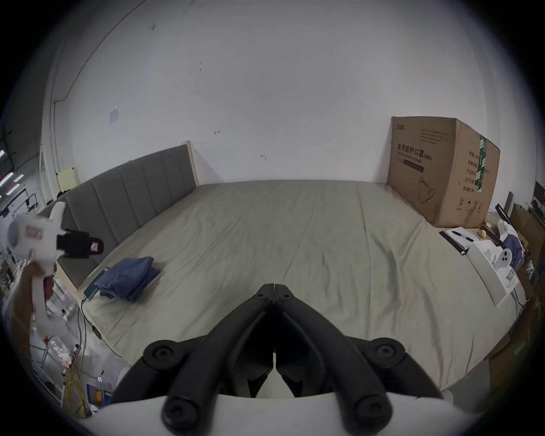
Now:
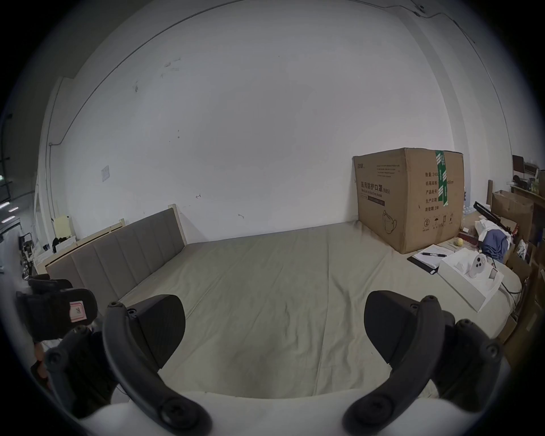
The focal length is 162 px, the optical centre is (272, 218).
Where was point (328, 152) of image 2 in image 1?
[368, 105]
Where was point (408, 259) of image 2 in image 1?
[440, 233]
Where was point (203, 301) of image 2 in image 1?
[218, 244]
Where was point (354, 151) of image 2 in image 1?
[392, 113]
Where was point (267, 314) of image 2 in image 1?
[301, 266]
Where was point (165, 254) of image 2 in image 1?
[174, 194]
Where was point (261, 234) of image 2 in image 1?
[284, 180]
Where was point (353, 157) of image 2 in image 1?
[393, 118]
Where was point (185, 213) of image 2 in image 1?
[200, 150]
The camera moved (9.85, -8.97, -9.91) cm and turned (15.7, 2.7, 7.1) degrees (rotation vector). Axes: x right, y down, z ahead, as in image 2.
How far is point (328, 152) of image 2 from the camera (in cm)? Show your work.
Same point in image 1: (368, 105)
Lens distortion: too large to triangulate
Depth ≈ 107.8 cm
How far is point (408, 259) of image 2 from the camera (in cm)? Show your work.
Same point in image 1: (440, 233)
Lens distortion: too large to triangulate
Depth ≈ 55.7 cm
